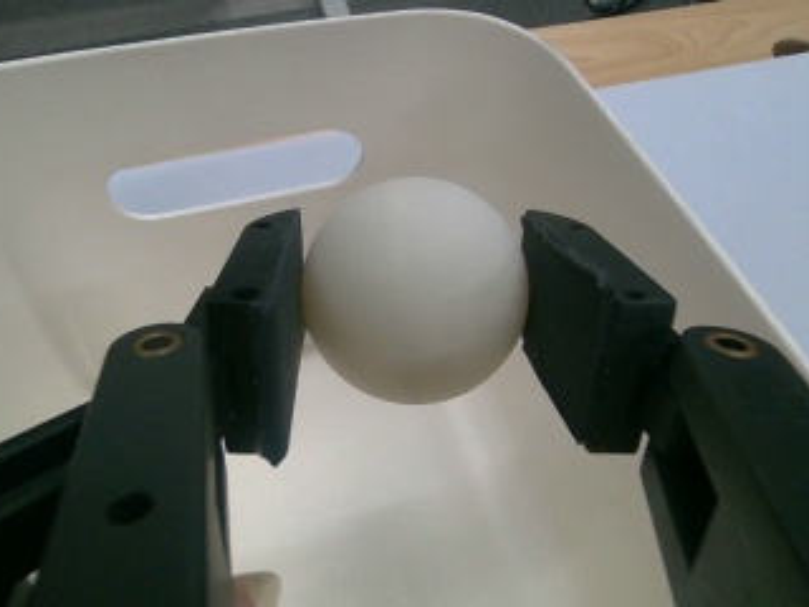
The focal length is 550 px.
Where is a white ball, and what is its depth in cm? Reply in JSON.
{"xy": [415, 284], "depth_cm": 10.1}
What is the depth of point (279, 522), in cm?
21.6
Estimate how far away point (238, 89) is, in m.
0.158
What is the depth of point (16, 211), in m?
0.163
